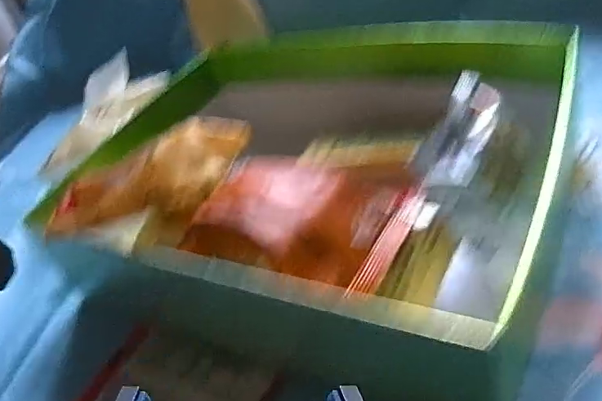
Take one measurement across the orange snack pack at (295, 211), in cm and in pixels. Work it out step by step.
Real size: about 7.1 cm
Endpoints: (213, 192), (382, 232)
Size in pixels = sqrt((382 - 213)^2 + (232 - 192)^2) = 174 px
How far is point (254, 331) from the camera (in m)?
0.19
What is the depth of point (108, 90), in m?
0.41
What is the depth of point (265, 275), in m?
0.18
